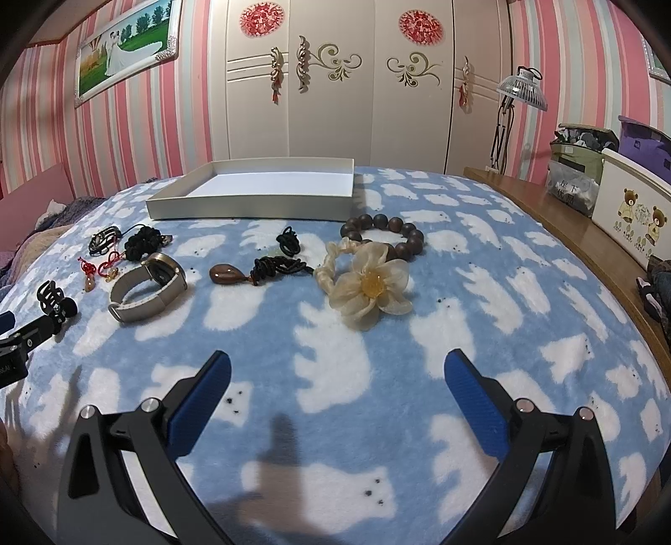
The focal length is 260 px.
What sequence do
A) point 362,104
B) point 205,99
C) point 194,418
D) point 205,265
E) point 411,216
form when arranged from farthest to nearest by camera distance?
point 205,99 → point 362,104 → point 411,216 → point 205,265 → point 194,418

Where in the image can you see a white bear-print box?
(633, 210)

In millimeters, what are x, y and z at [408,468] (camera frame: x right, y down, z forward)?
(38, 100, 103)

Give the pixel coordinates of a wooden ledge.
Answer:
(562,235)

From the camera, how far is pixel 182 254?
0.848ft

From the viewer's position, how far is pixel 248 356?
0.525 ft

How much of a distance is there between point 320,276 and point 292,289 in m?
0.03

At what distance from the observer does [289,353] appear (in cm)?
16.4

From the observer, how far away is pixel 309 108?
3.356 ft

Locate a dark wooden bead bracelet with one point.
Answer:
[386,235]

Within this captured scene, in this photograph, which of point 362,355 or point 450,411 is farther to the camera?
point 362,355

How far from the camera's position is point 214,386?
0.09m

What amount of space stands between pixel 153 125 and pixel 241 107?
1154 millimetres

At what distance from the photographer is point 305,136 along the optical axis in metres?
1.10

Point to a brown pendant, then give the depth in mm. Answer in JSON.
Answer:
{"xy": [229, 275], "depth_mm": 218}

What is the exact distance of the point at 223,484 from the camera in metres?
0.09

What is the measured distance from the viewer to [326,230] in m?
0.30

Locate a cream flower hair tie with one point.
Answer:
(371, 283)

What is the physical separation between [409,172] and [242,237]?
418mm

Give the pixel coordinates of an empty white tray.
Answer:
(260, 191)

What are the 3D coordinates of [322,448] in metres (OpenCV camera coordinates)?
(-0.007, 0.091, 0.114)

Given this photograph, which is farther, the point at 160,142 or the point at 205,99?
the point at 160,142

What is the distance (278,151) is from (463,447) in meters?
1.30
